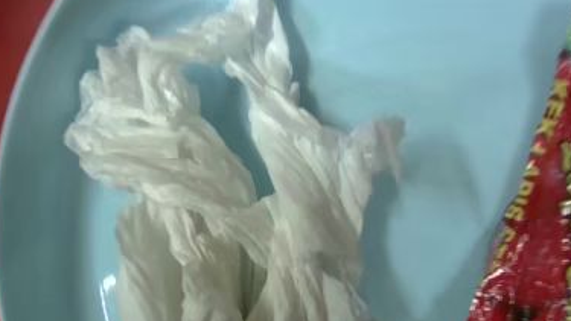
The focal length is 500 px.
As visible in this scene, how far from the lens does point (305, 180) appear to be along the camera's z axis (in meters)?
0.100

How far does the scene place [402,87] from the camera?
0.346 ft

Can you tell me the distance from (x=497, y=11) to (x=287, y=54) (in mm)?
40

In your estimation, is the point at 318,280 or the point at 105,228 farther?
the point at 105,228

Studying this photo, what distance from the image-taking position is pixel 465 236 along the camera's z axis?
0.107m

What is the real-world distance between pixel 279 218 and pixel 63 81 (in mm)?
54

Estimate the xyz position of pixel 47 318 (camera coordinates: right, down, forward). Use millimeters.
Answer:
(-58, 39, 113)

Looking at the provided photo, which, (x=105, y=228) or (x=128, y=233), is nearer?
(x=128, y=233)

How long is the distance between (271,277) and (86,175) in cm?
5.1

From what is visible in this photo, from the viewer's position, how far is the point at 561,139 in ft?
0.322

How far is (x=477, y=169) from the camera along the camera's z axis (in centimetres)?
10.6

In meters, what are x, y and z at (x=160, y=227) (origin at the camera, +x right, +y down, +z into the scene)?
(-0.025, 0.013, 0.096)

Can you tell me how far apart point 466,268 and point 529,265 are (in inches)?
0.47

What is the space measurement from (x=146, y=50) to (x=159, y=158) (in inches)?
0.88

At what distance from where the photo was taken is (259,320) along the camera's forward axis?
9.2 cm

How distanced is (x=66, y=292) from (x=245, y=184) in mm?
55

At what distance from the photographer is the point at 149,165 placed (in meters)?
0.098

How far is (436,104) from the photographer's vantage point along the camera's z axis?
0.105 metres

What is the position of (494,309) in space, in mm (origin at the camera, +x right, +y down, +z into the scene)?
(41, 30, 101)

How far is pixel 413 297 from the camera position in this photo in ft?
0.360
